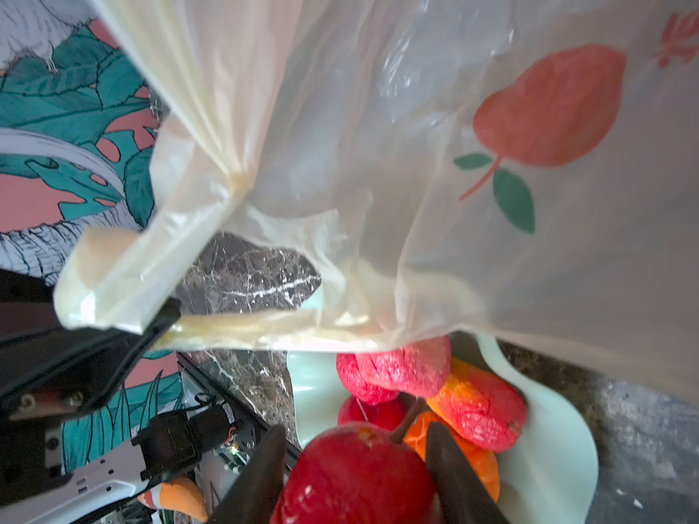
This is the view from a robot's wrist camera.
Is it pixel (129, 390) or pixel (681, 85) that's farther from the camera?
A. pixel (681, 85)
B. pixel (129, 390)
B.
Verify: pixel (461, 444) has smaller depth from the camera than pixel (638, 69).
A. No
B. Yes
A.
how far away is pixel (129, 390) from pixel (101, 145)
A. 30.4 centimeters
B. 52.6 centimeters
B.
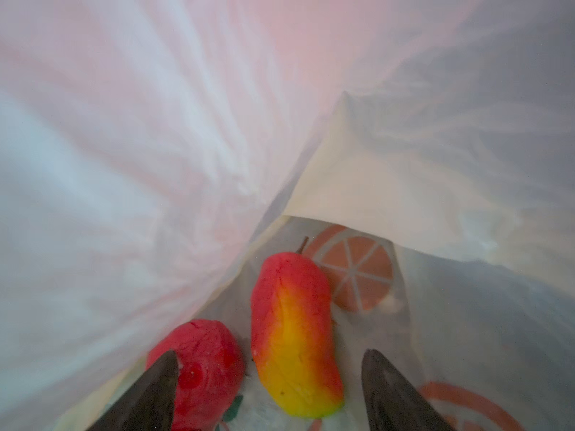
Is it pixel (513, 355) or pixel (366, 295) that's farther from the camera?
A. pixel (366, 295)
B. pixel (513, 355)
A.
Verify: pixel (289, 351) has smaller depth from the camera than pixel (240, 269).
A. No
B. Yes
B.
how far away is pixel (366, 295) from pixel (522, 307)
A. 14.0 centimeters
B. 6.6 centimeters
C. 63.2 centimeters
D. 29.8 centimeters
B.
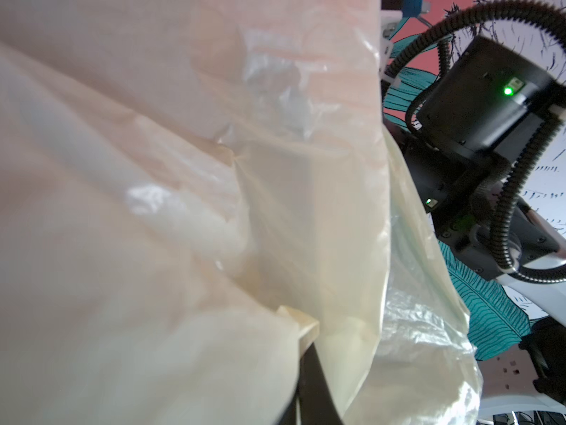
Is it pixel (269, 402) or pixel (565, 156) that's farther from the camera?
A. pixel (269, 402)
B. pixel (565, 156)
B.
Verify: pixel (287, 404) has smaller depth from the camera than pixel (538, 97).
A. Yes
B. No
A.
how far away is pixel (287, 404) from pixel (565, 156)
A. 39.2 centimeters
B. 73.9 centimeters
B.
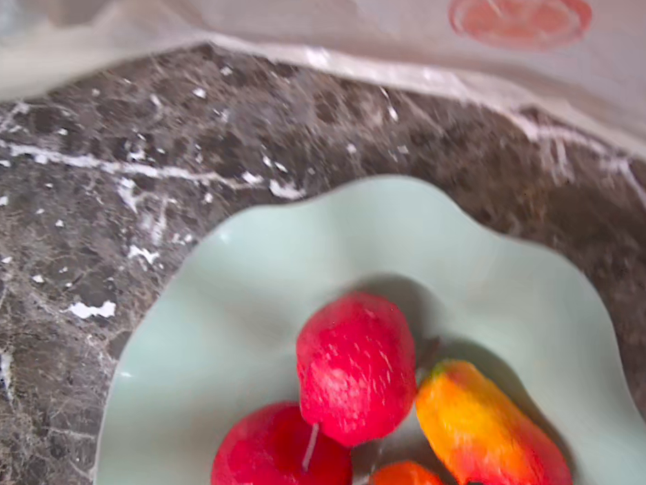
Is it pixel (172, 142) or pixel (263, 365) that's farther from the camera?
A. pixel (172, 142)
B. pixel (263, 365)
A.
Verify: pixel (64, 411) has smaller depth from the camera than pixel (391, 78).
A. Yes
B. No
B.
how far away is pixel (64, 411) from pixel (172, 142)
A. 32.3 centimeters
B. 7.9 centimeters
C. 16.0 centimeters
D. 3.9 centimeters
C.
